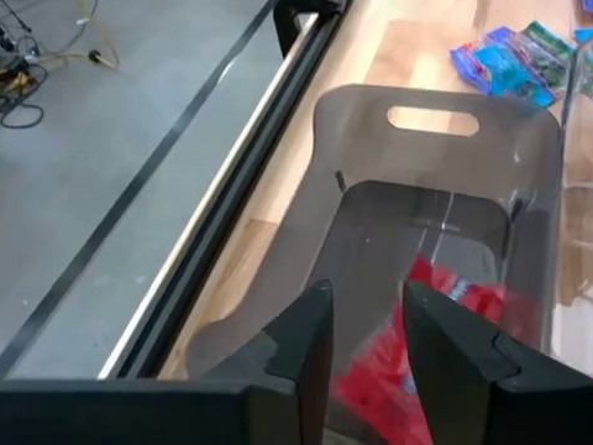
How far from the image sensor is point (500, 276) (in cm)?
24.0

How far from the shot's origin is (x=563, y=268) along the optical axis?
0.760 feet

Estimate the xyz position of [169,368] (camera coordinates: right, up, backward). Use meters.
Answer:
(-0.081, -0.094, -0.264)

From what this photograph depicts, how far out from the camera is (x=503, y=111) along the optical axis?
0.715 feet

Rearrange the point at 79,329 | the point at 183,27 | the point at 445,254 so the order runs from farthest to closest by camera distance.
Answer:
the point at 183,27
the point at 79,329
the point at 445,254

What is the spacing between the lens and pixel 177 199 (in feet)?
5.41

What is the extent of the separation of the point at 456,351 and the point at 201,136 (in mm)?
1874

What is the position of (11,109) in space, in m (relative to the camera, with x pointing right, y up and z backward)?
(-1.603, 0.639, -2.403)

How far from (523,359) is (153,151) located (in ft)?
6.42

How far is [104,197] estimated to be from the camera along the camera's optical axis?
1.77 meters

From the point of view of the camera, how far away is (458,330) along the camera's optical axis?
0.238 feet

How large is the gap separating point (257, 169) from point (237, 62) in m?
1.97

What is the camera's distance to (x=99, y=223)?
1.68 m

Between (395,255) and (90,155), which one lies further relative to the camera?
(90,155)

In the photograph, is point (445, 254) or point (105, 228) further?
point (105, 228)

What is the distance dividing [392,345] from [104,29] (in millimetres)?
3105

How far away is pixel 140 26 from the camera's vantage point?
261.8cm
